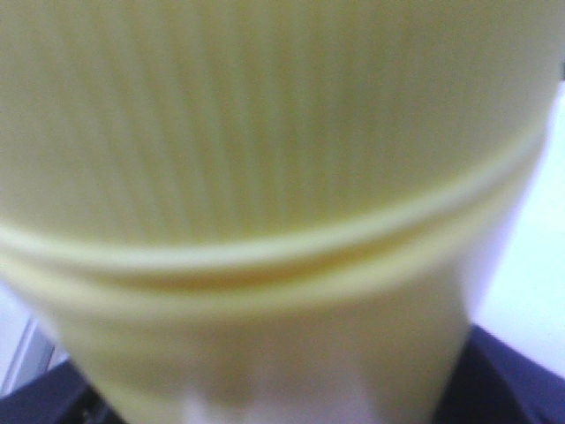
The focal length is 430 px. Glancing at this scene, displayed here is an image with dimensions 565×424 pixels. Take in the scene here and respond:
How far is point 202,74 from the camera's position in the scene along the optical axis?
112mm

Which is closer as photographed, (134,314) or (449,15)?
(134,314)

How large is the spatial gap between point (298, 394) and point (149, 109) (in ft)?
0.270

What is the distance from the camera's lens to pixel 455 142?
0.162m

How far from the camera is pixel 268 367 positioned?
6.4 cm

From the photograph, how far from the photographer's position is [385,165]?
0.466 ft

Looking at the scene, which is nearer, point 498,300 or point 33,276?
point 33,276

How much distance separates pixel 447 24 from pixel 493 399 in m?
0.094

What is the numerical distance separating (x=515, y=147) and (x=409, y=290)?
4.16 inches

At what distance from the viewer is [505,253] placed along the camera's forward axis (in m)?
0.203

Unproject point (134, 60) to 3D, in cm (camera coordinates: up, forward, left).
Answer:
(3.4, 10.6, 3.5)

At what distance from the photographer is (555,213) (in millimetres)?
217

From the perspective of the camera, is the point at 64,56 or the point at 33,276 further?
the point at 33,276

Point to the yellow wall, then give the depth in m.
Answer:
(264,177), 0.129 m

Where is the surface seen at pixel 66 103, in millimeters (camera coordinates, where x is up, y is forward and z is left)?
(25, 111, 54)

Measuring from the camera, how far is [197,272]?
5.25 inches

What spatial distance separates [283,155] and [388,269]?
0.058 metres

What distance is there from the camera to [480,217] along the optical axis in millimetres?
204
